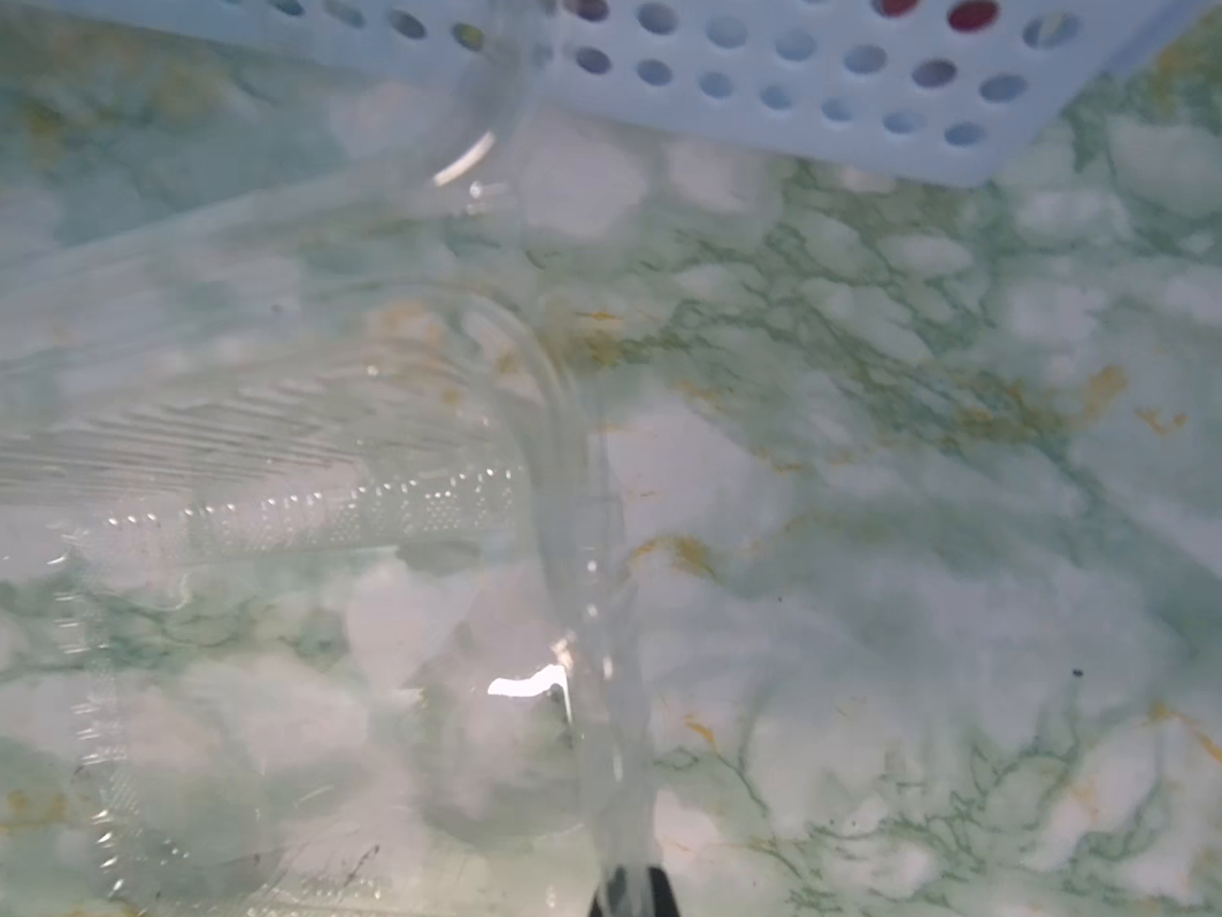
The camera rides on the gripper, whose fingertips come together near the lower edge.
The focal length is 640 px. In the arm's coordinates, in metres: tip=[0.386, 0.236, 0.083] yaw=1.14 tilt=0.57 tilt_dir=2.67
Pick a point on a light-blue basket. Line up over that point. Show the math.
Light-blue basket: at (906, 75)
Where the gripper would land: (615, 905)
Offset right in the picture ≈ 0.061 m
Offset up in the picture ≈ 0.148 m
Picture right, in the arm's axes = (cos(yaw), sin(yaw)) = (cos(1.14), sin(1.14)) = (0.418, 0.909)
Picture up, in the arm's axes = (-sin(yaw), cos(yaw)) = (-0.909, 0.418)
Move = offset right × picture right + offset up × picture up = 0.061 × (0.418, 0.909) + 0.148 × (-0.909, 0.418) = (-0.109, 0.117) m
Target = tip + move = (0.386, 0.236) + (-0.109, 0.117) = (0.277, 0.353) m
Distance to move = √((-0.109)² + 0.117²) = 0.160 m
Lined up to begin with (within 0.02 m)? 0.160 ≥ 0.02, so no
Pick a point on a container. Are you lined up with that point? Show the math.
Container: at (149, 700)
Where the gripper would land: (615, 905)
Offset right in the picture ≈ -0.118 m
Offset up in the picture ≈ 0.017 m
Picture right, in the arm's axes = (cos(yaw), sin(yaw)) = (cos(1.14), sin(1.14)) = (0.418, 0.909)
Picture up, in the arm's axes = (-sin(yaw), cos(yaw)) = (-0.909, 0.418)
Move = offset right × picture right + offset up × picture up = -0.118 × (0.418, 0.909) + 0.017 × (-0.909, 0.418) = (-0.065, -0.100) m
Target = tip + move = (0.386, 0.236) + (-0.065, -0.100) = (0.321, 0.136) m
Distance to move = √((-0.065)² + (-0.100)²) = 0.119 m
Lined up (within 0.02 m)? 0.119 ≥ 0.02, so no
